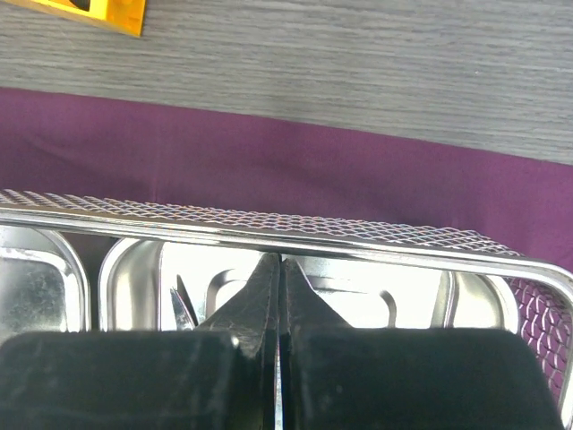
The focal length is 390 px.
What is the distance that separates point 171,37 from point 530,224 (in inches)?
7.51

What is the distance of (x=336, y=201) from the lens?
0.188 m

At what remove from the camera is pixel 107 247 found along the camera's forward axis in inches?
5.70

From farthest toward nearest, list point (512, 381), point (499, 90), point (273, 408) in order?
point (499, 90)
point (273, 408)
point (512, 381)

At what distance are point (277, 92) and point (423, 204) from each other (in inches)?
3.43

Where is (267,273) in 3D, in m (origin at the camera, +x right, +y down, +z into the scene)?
(-0.006, 0.018, 0.122)

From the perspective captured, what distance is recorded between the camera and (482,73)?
0.568 ft

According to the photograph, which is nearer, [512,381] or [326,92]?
[512,381]

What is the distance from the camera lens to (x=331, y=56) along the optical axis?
0.175 meters

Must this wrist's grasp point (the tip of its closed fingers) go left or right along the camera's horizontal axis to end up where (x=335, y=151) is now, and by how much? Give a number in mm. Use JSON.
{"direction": "right", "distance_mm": 26}

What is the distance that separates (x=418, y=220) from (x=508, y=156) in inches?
1.99

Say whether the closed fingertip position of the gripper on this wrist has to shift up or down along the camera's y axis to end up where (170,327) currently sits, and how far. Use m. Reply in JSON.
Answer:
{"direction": "down", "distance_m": 0.038}

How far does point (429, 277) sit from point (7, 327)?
21.9 centimetres

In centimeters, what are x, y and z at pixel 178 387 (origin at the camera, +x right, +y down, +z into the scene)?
(-0.9, 1.4, 3.1)

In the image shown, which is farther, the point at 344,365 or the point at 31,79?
the point at 31,79

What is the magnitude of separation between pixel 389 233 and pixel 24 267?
18.0cm

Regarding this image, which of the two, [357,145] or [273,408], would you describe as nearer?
[273,408]

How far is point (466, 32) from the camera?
6.70 inches

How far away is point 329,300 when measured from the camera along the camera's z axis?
0.191 meters

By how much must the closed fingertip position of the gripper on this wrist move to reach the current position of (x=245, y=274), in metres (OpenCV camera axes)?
(-0.017, 0.010, 0.042)

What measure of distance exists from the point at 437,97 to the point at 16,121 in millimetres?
201

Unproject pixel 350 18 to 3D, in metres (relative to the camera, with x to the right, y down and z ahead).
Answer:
(0.028, -0.087, 0.171)

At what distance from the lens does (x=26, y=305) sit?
199 millimetres

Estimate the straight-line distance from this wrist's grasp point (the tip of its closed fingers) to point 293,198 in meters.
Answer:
0.048

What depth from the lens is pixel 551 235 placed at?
0.186 meters

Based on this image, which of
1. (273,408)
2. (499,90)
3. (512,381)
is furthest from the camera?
(499,90)

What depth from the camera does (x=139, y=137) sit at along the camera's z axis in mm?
186
